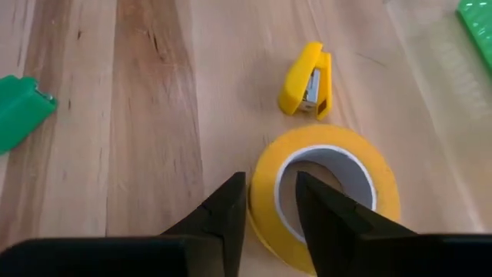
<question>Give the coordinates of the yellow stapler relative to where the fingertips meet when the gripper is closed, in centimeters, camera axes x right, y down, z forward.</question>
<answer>(2.0, -4.9, 2.1)</answer>
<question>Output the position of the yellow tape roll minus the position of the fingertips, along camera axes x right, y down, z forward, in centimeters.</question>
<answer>(-0.5, 0.0, -1.1)</answer>
